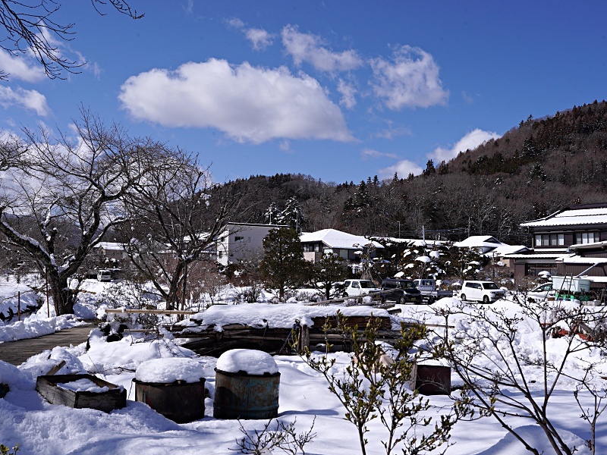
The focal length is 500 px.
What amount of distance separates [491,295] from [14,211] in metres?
24.4

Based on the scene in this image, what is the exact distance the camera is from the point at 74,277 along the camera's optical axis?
26.6m

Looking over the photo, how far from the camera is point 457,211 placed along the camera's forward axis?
265ft

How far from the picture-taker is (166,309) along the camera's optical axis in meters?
15.8

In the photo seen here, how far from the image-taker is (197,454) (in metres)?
4.35

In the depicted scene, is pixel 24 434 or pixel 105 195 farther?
pixel 105 195

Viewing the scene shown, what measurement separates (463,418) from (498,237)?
7045 centimetres

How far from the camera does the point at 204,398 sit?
6587 millimetres

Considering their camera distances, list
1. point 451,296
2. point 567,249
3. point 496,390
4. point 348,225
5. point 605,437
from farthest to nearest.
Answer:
1. point 348,225
2. point 567,249
3. point 451,296
4. point 605,437
5. point 496,390

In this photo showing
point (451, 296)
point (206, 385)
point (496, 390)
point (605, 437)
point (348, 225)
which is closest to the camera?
point (496, 390)

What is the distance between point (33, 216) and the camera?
746 inches

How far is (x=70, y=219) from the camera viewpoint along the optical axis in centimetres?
1889

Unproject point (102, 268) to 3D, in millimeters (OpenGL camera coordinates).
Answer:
(-18688, -3852, -45820)

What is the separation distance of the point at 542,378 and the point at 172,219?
10551mm

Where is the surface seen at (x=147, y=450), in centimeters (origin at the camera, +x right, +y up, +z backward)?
(-136, -194, -432)

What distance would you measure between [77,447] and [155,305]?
13.7m

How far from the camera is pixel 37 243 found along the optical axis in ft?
57.4

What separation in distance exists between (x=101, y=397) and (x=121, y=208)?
46.9 ft

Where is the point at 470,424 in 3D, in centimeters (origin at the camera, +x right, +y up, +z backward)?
(193, -229, -593)

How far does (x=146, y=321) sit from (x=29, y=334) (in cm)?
407

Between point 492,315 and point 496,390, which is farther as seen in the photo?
point 492,315

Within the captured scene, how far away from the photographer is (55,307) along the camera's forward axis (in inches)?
731

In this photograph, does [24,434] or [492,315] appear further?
[492,315]
